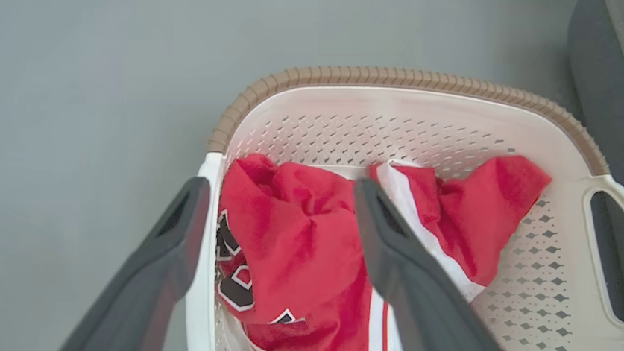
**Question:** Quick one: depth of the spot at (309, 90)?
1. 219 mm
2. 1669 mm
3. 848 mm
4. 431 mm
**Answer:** 1

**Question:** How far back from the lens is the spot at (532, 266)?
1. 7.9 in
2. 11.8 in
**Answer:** 2

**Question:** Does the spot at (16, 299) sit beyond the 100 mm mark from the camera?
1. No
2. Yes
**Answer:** 2

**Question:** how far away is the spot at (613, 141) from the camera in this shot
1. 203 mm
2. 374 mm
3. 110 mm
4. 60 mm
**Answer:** 2

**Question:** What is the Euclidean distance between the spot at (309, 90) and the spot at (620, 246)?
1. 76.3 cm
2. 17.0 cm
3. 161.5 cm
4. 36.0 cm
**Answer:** 4

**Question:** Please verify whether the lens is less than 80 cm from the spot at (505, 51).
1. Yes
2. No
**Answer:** 1

